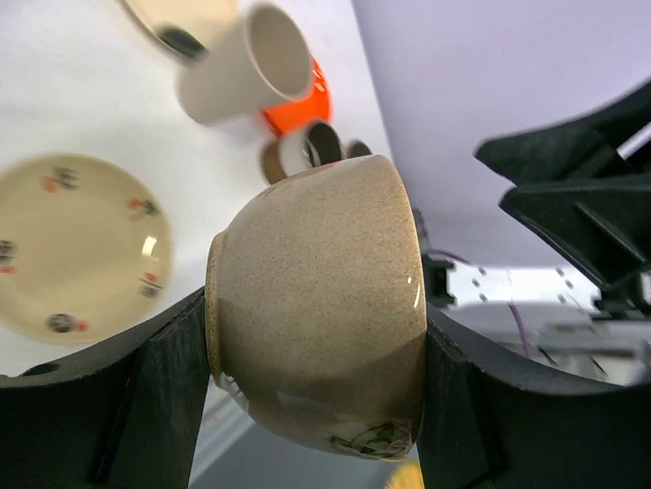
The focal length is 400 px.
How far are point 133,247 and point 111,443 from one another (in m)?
0.322

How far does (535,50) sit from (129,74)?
60.4cm

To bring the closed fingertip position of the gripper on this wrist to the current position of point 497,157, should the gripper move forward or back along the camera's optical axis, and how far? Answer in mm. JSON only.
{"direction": "forward", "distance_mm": 103}

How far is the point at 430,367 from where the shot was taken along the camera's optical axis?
100 mm

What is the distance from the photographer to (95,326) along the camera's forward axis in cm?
32.6

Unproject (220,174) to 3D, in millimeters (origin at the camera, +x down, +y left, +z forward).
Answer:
(-82, 118, 452)

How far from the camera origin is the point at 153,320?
0.356 ft

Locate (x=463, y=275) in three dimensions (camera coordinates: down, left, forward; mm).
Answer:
(38, -186, 531)

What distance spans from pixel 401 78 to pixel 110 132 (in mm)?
579

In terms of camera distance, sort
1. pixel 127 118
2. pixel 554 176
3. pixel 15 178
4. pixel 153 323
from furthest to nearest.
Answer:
pixel 127 118 → pixel 15 178 → pixel 554 176 → pixel 153 323

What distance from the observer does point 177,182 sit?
40.9 cm

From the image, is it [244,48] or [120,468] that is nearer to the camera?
[120,468]

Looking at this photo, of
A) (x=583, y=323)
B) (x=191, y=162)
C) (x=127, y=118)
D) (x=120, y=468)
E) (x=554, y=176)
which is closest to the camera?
(x=120, y=468)

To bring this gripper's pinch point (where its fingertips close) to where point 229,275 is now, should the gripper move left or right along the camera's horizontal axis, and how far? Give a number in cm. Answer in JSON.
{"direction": "left", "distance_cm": 2.2}

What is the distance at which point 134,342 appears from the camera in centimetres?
9.1

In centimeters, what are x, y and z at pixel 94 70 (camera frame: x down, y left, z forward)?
(-15.8, 20.6, 35.4)

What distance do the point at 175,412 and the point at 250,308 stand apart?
0.033 m

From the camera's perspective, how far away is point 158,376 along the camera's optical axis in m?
0.092

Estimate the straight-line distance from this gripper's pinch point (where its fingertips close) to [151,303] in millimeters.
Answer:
261

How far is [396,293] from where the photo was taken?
0.102 meters

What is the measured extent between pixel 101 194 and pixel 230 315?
0.289 m

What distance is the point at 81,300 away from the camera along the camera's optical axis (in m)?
0.324

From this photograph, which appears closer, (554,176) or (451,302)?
(554,176)

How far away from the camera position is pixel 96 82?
1.162 ft

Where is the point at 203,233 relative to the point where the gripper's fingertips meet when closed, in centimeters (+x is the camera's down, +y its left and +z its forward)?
(-3.2, 12.3, 27.9)

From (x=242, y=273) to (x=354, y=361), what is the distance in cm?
4.1
